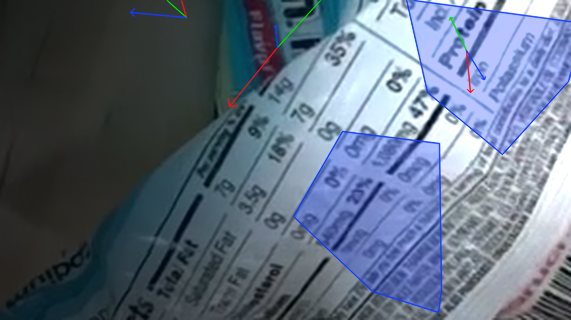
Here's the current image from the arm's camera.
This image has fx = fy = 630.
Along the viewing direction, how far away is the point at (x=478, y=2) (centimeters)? I'd say 8.5 cm.
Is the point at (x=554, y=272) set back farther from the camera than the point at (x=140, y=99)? nope
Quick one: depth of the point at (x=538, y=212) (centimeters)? It's 9.5 cm away.
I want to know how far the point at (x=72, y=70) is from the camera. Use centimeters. I'd estimate 11.9 cm.
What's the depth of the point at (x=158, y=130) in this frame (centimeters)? 12.8 cm or so.
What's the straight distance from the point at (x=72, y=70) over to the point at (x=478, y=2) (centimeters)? Roughly 7.2 cm.
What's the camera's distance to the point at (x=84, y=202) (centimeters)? The point at (x=84, y=202) sits about 13.1 cm away.
